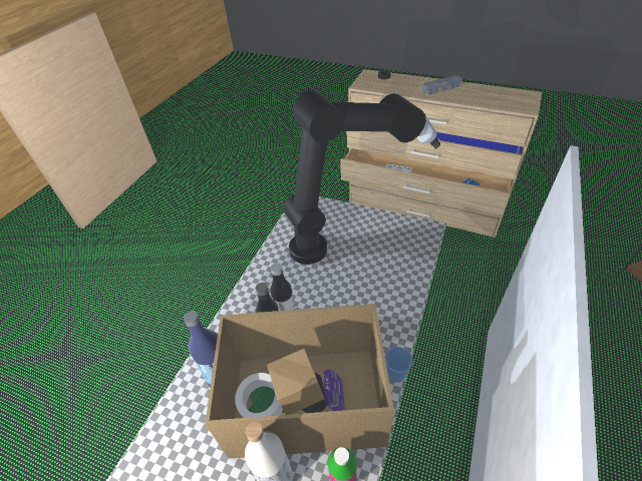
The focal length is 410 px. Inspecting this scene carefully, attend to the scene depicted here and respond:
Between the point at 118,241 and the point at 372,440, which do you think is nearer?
the point at 372,440

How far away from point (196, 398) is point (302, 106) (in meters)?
0.820

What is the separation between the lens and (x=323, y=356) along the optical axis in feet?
3.762

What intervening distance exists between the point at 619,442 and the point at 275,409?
4.546ft

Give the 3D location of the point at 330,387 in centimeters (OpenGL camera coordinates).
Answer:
(2.4, -36.3, -101.1)

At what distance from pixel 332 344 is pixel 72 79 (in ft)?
6.894

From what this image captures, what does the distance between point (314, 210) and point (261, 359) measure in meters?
0.460

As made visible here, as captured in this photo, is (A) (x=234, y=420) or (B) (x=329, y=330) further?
(B) (x=329, y=330)

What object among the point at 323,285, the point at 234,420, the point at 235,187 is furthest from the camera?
the point at 235,187

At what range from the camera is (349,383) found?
1.088 meters

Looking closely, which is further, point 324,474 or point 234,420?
point 324,474

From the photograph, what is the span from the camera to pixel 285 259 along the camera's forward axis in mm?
1413

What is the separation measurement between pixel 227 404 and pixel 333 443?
10.43 inches

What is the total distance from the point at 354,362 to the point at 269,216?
1.485 m

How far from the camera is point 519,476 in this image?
0.884m

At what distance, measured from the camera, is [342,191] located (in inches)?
102.39

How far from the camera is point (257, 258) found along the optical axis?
4.671 feet

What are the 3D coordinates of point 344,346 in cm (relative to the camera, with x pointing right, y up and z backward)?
(6.5, -29.0, -112.4)

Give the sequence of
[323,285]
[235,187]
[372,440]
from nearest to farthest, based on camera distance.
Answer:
[372,440], [323,285], [235,187]

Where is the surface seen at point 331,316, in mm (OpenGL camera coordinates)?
(26, -188, -1015)

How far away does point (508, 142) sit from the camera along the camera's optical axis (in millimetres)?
1847

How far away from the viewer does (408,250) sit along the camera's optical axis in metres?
1.410

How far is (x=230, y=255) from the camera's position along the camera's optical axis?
2274 mm
